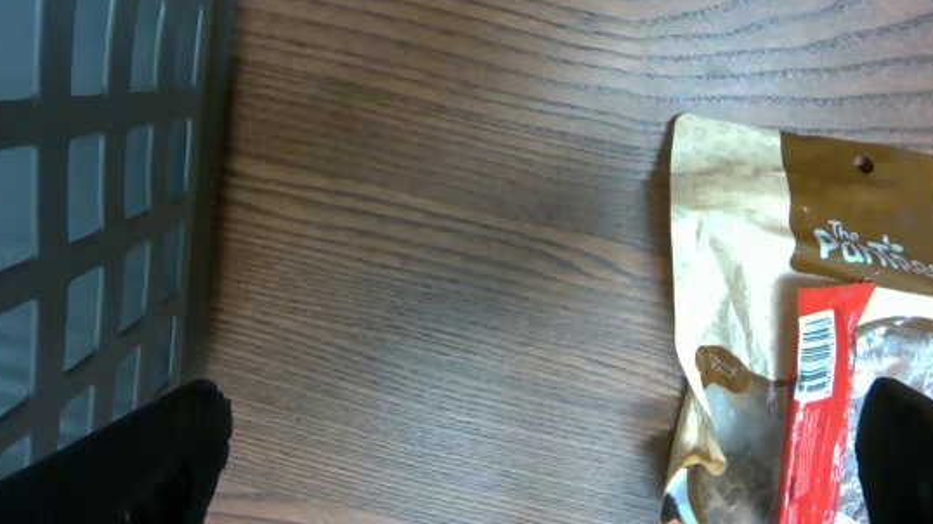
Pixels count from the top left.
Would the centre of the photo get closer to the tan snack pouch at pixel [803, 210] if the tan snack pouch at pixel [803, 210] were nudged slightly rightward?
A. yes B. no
B. no
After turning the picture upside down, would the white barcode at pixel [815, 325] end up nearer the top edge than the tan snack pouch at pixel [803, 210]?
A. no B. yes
B. yes
